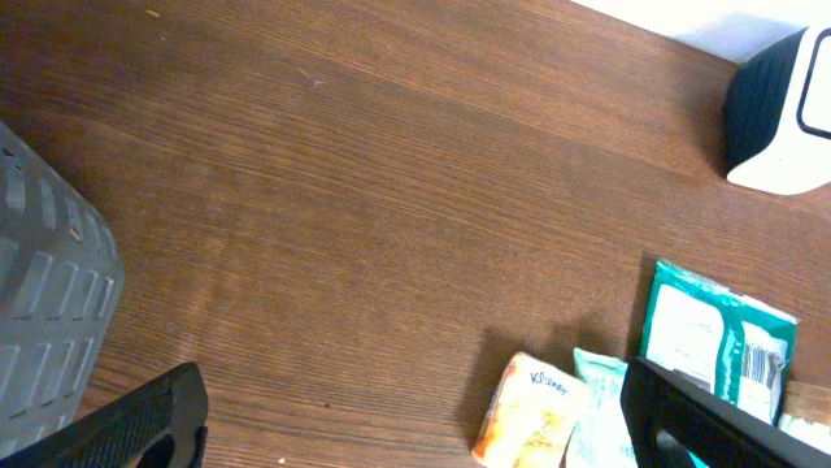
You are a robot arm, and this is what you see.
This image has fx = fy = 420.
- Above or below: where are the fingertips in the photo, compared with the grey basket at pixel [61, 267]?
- below
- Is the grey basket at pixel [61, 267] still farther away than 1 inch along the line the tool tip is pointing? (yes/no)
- yes
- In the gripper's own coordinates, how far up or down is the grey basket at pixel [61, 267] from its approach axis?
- 21 mm down
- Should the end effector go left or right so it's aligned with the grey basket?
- left
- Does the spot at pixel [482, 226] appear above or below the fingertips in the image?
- above
